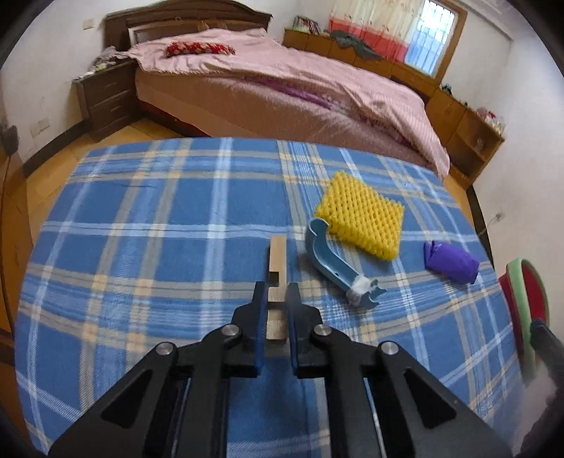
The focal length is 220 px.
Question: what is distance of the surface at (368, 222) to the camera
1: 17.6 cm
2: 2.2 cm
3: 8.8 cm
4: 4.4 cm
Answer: 1

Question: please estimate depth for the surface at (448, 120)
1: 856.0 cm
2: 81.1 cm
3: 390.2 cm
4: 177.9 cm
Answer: 4

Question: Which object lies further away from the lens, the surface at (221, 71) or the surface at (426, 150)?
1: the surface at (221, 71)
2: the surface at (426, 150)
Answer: 1

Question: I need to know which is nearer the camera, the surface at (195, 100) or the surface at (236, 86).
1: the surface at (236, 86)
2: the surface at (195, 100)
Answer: 1

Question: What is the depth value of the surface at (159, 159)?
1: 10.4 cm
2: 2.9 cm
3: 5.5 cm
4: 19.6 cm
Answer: 4

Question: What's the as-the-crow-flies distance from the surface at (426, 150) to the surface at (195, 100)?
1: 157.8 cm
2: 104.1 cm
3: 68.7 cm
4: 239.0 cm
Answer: 2

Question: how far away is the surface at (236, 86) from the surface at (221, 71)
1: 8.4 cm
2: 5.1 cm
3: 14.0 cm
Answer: 3

